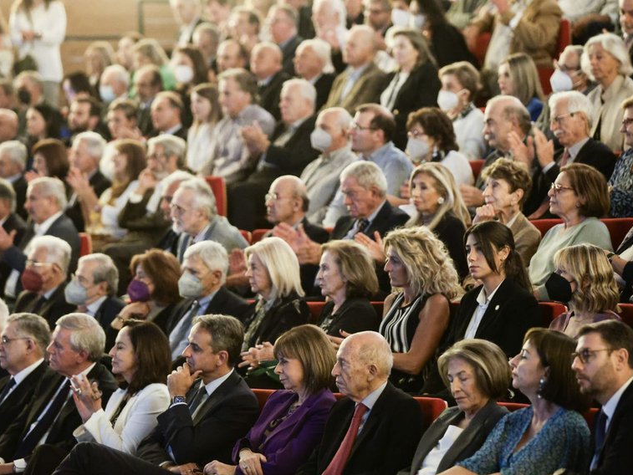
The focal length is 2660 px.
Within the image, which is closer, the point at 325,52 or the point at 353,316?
the point at 353,316

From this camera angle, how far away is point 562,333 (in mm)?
7240

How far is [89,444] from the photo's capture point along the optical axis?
8.71 m

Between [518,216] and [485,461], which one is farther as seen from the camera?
[518,216]

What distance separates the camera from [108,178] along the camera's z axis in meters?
15.2

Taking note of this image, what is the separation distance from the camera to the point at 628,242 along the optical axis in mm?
9371

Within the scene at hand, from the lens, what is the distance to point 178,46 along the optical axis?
1825 centimetres

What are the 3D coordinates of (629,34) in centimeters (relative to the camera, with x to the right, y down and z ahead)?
(156, -101, 1332)

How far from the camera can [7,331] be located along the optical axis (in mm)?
10578

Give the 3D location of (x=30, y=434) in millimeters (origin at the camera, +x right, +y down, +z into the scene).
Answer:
(-1080, 744, 10054)

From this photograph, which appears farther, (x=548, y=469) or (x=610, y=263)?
(x=610, y=263)

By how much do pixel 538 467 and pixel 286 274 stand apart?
11.2 feet

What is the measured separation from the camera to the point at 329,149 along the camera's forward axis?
43.3 feet

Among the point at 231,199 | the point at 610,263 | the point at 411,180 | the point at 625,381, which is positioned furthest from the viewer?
the point at 231,199

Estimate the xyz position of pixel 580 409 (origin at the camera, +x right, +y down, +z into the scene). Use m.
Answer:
(0.71, 0.46, 7.14)

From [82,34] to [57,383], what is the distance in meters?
12.1

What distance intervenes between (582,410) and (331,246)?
2767mm

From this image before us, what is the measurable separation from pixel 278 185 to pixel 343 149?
1500mm

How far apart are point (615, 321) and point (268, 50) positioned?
9391 millimetres

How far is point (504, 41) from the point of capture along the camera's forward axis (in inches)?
579

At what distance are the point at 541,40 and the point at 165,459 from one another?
5703mm

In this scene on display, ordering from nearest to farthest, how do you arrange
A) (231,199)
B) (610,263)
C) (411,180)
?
(610,263), (411,180), (231,199)

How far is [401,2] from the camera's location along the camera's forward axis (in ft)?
53.3
